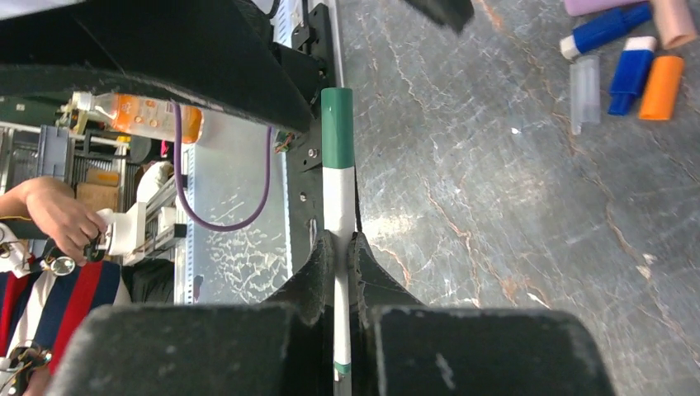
which nearer the spot at (618, 256) or the spot at (196, 133) = The spot at (618, 256)
which nearer the spot at (329, 237) or the spot at (582, 182) = The spot at (329, 237)
sensor-to-spot at (554, 122) distance = 9 inches
depth of the spot at (523, 231) = 9 inches
camera range to the spot at (557, 247) = 9 inches
